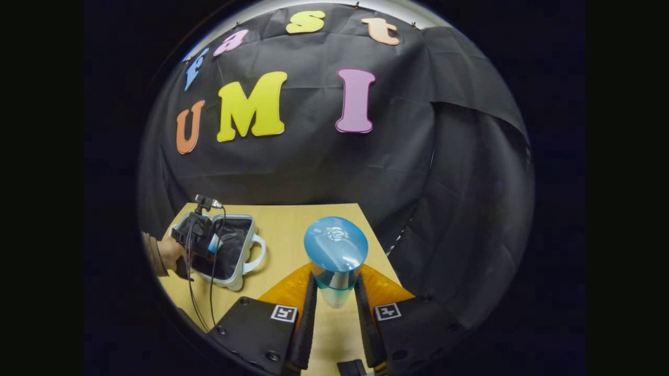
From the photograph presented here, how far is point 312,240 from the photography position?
86 millimetres

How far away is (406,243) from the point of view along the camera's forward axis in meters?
1.03

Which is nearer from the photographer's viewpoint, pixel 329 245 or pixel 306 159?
pixel 329 245

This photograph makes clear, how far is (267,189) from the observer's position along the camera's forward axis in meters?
0.79

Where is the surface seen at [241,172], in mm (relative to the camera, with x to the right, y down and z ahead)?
(-435, -172, 719)

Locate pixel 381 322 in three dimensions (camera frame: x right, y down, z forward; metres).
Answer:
(0.022, 0.061, 0.057)

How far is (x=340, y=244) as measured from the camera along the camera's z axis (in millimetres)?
83

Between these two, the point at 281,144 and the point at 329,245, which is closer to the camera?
the point at 329,245

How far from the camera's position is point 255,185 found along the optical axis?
2.508ft

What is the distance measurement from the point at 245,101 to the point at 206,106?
245mm

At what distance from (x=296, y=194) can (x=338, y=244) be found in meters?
0.76

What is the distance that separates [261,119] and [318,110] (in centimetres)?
24.8

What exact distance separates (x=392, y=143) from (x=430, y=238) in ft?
2.00

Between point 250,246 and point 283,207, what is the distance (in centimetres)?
33.7

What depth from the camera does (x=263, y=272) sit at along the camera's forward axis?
476mm

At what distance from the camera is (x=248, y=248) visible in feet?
1.71

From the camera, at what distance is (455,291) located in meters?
0.59

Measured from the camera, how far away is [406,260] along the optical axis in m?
1.01

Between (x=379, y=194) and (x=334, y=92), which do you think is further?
(x=379, y=194)

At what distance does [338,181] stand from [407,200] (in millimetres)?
425

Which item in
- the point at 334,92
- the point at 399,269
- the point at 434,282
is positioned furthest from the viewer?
the point at 399,269

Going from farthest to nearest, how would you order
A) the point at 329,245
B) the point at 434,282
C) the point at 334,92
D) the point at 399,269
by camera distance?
the point at 399,269 > the point at 434,282 > the point at 334,92 > the point at 329,245

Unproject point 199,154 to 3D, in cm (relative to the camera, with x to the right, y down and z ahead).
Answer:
(-68.9, -28.8, 65.2)
